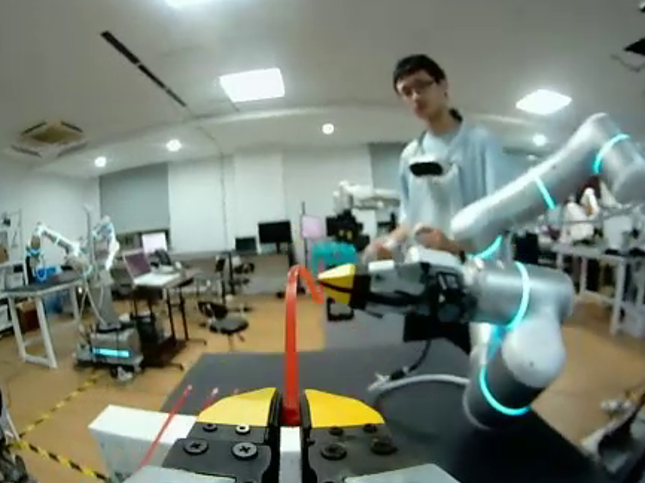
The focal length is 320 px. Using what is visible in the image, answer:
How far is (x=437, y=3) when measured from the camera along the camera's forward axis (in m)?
1.693

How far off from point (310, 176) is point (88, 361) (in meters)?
3.972

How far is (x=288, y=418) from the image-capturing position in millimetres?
90

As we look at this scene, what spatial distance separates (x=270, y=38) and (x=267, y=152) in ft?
8.954

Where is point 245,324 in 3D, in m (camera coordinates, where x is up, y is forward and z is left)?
(-0.640, 2.333, 0.594)

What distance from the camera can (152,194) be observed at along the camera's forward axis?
4845mm

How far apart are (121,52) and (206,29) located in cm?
72.0

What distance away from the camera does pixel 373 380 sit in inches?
24.53

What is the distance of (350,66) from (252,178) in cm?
259.6

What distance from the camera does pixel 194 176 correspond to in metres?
4.892

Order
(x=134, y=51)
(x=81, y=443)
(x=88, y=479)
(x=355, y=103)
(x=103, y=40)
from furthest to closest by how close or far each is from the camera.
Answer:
(x=355, y=103) → (x=134, y=51) → (x=103, y=40) → (x=81, y=443) → (x=88, y=479)

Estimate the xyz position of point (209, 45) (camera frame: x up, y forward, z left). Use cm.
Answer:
(159.7, 207.0, 86.8)

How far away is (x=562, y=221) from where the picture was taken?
4.359m

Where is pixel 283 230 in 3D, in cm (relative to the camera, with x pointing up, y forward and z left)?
(16.5, 461.7, 56.6)

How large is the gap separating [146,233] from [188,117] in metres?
2.601

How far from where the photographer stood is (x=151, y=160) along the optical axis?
4.618m

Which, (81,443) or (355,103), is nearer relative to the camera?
(81,443)

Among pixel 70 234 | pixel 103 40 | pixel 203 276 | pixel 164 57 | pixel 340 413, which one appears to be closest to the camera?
pixel 340 413

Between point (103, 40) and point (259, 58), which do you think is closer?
point (103, 40)

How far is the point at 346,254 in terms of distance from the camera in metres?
2.066

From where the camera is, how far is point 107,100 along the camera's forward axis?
8.105 ft

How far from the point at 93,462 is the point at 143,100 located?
10.729ft

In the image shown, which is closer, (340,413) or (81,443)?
(340,413)
